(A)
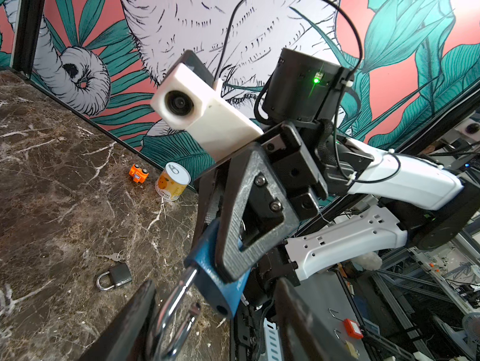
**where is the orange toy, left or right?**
left

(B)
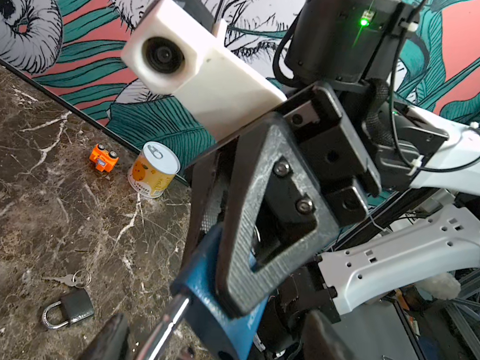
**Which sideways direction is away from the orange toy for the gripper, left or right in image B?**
right

